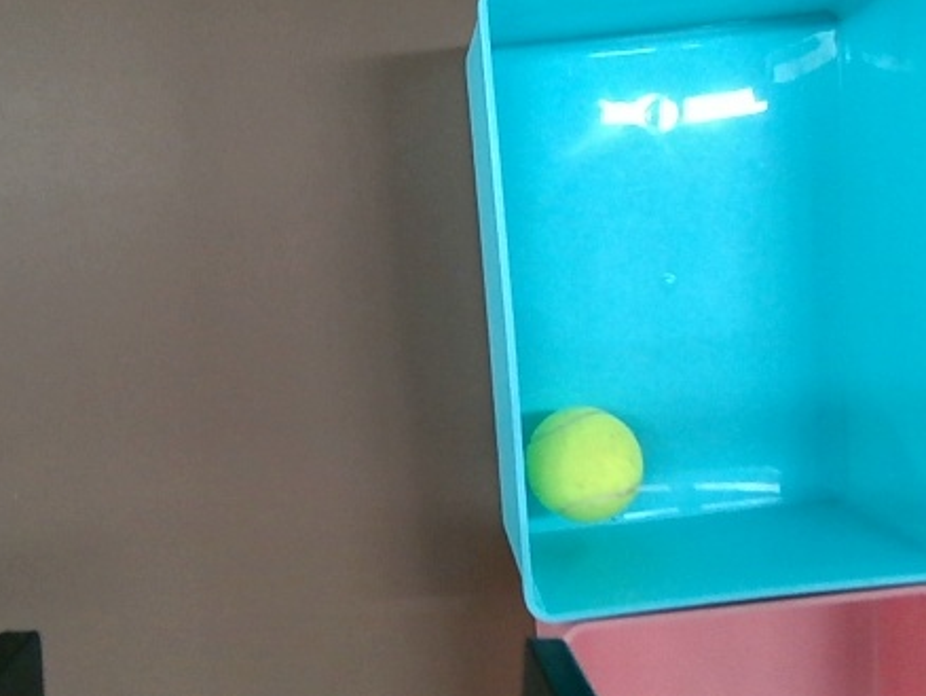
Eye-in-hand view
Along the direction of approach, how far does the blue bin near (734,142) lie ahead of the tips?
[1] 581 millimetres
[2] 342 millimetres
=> 2
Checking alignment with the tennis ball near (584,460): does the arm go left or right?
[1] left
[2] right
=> 2
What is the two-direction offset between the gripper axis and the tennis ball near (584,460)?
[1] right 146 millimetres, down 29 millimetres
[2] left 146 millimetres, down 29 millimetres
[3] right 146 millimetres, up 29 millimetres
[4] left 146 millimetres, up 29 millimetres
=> 1
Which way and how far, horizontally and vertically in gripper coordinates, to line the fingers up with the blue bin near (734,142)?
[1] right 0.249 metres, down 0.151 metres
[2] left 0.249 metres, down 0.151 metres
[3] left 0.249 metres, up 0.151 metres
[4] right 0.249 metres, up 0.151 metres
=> 4
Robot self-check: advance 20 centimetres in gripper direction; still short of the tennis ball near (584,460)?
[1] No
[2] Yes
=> 2
